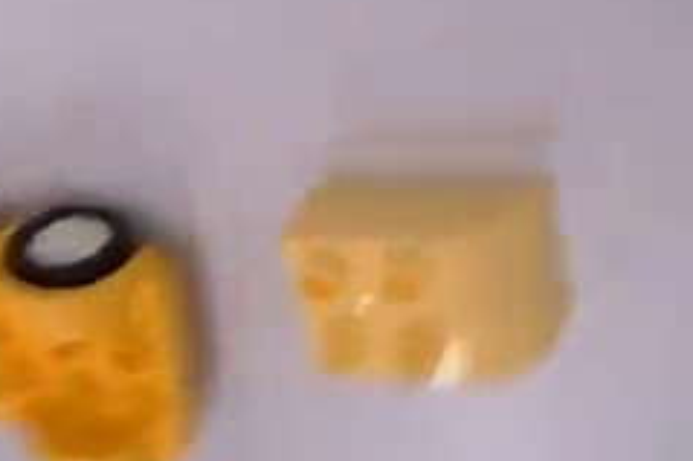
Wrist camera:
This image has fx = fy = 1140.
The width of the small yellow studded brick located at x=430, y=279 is 0.05 m.
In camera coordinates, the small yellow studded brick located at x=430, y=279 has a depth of 0.20 m.
